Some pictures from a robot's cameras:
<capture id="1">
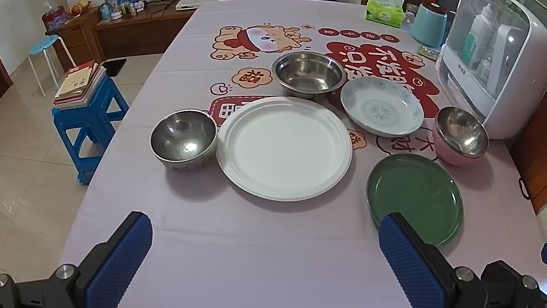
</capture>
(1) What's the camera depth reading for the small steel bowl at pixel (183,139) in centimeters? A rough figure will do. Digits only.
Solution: 44
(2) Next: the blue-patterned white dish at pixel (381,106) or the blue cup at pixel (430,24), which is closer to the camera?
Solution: blue-patterned white dish
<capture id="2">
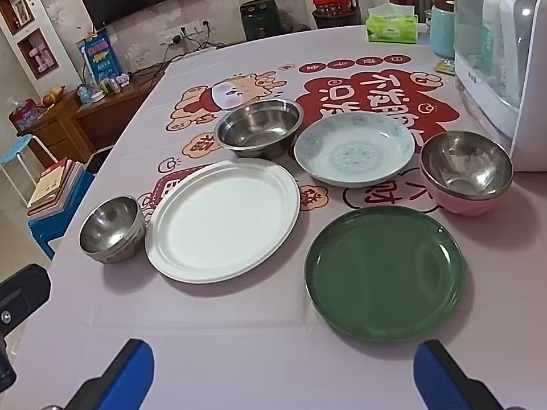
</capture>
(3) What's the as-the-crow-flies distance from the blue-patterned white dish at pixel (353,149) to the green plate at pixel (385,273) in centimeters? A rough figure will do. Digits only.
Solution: 22
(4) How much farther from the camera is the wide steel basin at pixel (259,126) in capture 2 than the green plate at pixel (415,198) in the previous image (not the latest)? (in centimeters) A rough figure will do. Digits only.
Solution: 21
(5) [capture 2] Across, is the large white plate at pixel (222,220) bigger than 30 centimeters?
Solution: nope
